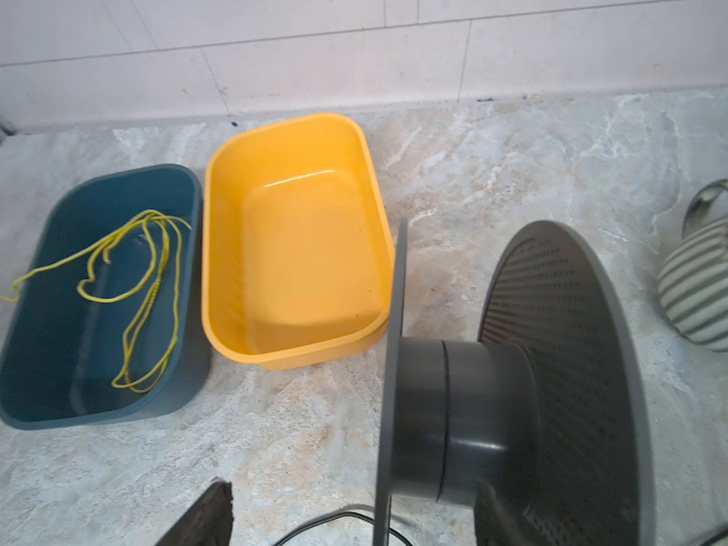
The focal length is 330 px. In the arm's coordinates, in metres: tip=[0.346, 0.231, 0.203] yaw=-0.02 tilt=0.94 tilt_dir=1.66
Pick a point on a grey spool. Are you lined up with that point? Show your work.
Grey spool: pixel (515, 433)
Going straight down, the gripper lands at: (383, 495)
Error right in the image ≈ 0.062 m
Error up in the image ≈ 0.021 m
Image right, in the arm's axes = (cos(yaw), sin(yaw)) = (cos(-0.02), sin(-0.02)) = (1.000, -0.020)
Image up, in the arm's axes = (-sin(yaw), cos(yaw)) = (0.020, 1.000)
Move = error right × image right + error up × image up = 0.062 × (1.000, -0.020) + 0.021 × (0.020, 1.000) = (0.062, 0.020) m
Goal = tip + move = (0.346, 0.231) + (0.062, 0.020) = (0.408, 0.251) m
Length of the move = √(0.062² + 0.020²) = 0.065 m
Lined up (within 0.02 m)? 0.065 ≥ 0.02, so no
